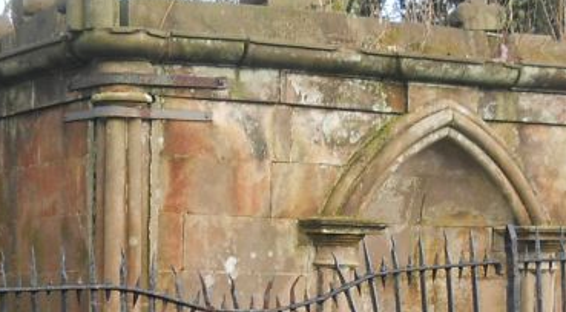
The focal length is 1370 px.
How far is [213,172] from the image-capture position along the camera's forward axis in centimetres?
871

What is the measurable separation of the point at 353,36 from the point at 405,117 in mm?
652

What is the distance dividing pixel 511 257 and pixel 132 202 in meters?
2.68

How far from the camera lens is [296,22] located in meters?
9.03

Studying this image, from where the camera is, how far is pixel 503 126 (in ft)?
31.8

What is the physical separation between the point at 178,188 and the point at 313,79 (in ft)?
3.89

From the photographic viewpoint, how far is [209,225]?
868cm

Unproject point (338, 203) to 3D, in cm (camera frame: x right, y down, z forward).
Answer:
(36, 31, 898)

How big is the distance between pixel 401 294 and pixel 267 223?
1.21 metres

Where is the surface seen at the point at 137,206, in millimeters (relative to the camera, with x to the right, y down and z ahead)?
(-894, 312, 8430)

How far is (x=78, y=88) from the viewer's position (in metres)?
8.59

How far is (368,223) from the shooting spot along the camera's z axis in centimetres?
898

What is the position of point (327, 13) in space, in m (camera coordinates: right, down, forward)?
(0.30, -0.94, 9.10)

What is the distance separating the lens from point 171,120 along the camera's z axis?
8622 mm

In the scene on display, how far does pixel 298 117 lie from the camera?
29.5ft

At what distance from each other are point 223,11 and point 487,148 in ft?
7.05

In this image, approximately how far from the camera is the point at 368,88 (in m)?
9.22

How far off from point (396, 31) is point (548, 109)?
4.37 ft
